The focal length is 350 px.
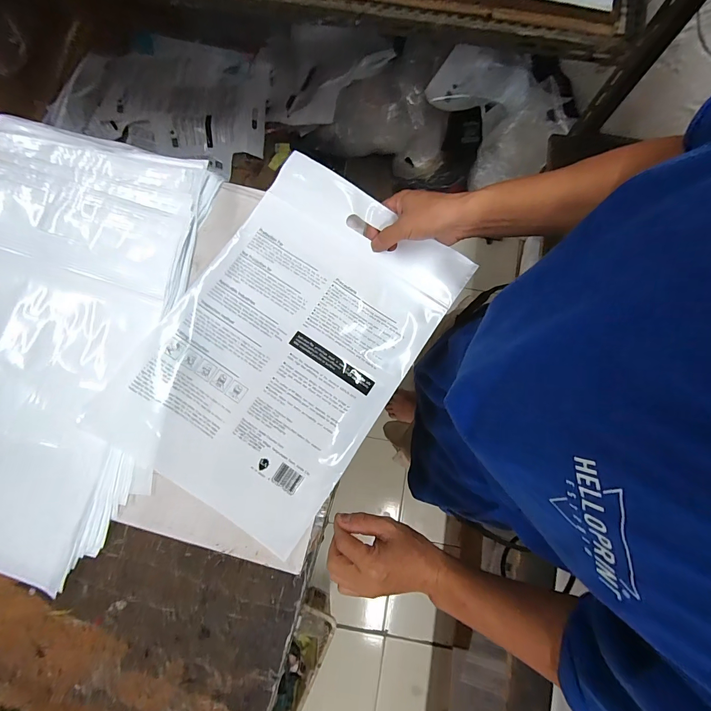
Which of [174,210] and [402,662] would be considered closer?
[174,210]

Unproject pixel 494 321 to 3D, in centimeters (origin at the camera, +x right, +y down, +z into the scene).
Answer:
(13.6, -3.3, 34.1)

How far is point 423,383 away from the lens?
511 mm

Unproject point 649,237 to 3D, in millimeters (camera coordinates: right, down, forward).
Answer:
(178, -72, 211)

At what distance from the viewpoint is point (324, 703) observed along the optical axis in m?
1.173

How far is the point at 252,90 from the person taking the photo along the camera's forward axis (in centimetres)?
140.0

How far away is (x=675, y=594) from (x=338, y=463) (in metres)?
0.319

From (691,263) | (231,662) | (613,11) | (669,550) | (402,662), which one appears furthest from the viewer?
(402,662)

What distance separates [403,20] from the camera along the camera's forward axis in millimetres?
715

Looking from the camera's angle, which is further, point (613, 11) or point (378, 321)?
point (613, 11)

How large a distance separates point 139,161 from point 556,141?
0.968 metres

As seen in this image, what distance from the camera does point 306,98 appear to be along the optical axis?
4.367 ft

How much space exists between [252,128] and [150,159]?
3.817 ft

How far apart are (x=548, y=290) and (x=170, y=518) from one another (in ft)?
1.589

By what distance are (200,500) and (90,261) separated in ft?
1.081

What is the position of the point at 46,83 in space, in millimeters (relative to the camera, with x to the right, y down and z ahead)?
(-1493, -1312, 1682)

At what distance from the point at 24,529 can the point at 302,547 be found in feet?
1.118

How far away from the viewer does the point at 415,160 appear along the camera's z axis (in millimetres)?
1316

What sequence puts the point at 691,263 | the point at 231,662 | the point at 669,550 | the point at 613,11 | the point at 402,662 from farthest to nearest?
the point at 402,662 → the point at 613,11 → the point at 231,662 → the point at 691,263 → the point at 669,550

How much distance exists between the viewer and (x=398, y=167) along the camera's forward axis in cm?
131.0

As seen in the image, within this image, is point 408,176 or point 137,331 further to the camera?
point 408,176

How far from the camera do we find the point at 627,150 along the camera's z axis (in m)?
0.338

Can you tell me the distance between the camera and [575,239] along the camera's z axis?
0.931 feet
